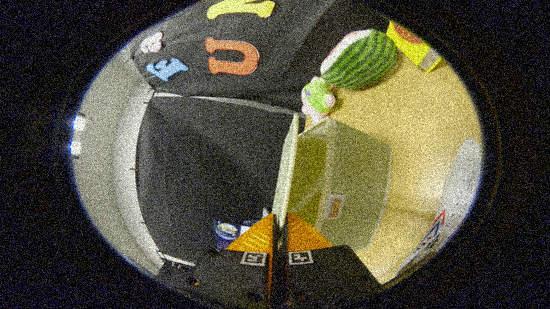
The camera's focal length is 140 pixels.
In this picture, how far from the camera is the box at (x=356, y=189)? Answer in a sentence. I'd say 17.5 cm.
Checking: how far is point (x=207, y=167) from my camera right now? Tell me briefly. About 100.1 cm from the camera.
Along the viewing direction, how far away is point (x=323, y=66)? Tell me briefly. Approximately 28.0 cm.
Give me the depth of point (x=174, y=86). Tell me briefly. Roughly 69.0 cm.
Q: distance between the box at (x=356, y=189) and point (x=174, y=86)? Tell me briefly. About 125.3 cm apart.
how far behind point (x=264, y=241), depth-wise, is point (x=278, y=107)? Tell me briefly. Estimated 95.2 cm.
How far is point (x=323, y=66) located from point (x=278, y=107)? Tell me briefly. About 77.9 cm apart.
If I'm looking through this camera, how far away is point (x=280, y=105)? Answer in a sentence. It's 96.6 cm away.
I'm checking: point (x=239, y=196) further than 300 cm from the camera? no
